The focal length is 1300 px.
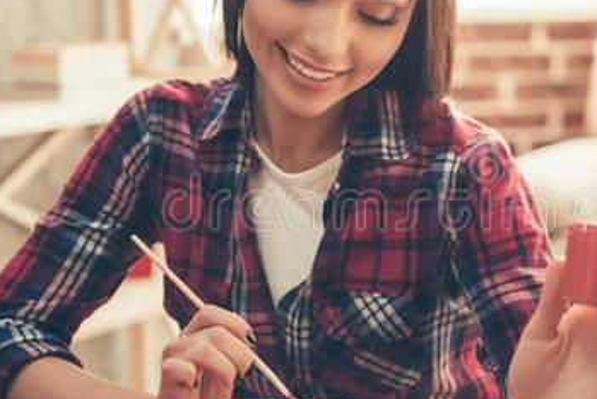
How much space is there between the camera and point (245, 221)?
1.35 metres

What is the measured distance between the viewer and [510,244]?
1231mm

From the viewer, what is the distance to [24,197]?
274cm

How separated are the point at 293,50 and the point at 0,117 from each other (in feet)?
3.87

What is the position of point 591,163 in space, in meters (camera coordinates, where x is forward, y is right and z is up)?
(3.30, 0.75, 0.09)

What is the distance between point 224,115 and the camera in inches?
53.7

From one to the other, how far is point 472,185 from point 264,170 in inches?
9.1

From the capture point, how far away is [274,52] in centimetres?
124

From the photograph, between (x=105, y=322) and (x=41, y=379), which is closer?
(x=41, y=379)

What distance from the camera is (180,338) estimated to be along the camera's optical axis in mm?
1101

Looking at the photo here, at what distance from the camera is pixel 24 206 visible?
108 inches

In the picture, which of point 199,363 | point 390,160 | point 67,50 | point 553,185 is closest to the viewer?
point 199,363

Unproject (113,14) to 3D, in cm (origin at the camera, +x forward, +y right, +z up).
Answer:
(287, -40, 40)

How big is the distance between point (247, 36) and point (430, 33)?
18 centimetres

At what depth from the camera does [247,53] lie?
1406mm

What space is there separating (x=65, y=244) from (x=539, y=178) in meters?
2.02

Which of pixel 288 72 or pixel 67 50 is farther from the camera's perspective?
pixel 67 50

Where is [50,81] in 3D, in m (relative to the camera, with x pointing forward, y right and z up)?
(2.49, -0.46, 0.22)

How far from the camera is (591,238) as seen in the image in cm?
90

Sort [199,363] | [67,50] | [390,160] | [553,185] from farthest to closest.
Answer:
1. [553,185]
2. [67,50]
3. [390,160]
4. [199,363]

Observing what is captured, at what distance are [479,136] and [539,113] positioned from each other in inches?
112

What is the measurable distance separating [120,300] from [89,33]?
2.03 ft

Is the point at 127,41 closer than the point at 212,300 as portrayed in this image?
No
